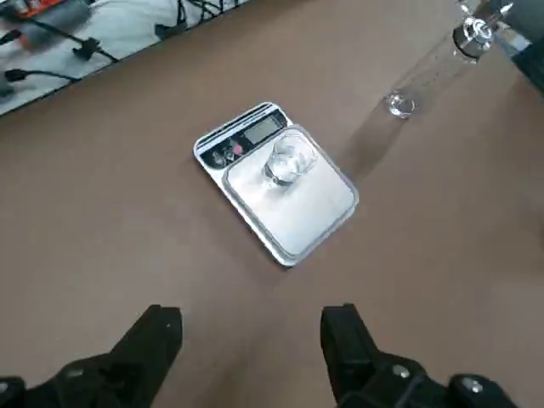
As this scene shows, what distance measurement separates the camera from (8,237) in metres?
0.347

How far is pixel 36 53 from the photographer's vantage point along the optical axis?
41.1 centimetres

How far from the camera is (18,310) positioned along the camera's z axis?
1.088 feet

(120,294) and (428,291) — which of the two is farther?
(428,291)

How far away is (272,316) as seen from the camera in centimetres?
40.9

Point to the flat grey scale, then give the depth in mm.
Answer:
(293, 195), 432 mm

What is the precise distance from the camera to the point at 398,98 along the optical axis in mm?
556

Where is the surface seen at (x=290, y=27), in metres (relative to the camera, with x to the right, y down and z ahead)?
(0.027, -0.309, 0.561)

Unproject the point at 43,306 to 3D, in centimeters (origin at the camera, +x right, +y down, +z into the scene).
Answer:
(-24.0, 10.3, 33.9)

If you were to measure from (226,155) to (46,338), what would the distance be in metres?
0.282

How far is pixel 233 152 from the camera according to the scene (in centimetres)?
43.6

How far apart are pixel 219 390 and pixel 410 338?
27.0cm

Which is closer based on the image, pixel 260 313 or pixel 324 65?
pixel 260 313

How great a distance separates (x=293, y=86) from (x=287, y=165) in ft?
0.541

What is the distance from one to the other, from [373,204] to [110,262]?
37.1 centimetres

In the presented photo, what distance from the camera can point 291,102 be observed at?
51.6 centimetres

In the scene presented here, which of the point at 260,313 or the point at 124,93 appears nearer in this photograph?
the point at 260,313

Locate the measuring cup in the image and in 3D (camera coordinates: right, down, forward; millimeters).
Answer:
(291, 158), at (22, -66, 444)

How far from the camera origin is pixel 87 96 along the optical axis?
418 millimetres
